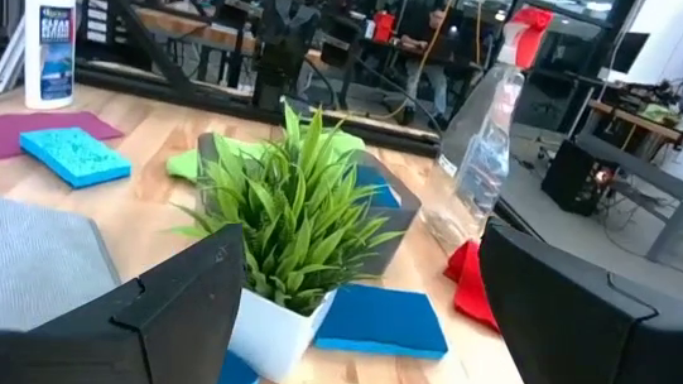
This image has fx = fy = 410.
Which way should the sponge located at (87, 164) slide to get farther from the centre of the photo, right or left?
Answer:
Left
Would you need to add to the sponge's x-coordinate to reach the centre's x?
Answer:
Yes
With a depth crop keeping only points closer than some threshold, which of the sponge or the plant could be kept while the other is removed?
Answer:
The plant
